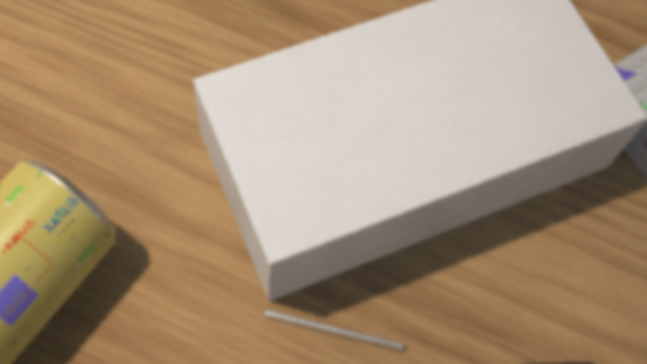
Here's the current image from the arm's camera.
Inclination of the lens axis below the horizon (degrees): 66
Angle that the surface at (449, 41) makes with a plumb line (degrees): 90
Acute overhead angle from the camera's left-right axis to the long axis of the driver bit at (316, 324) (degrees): 13
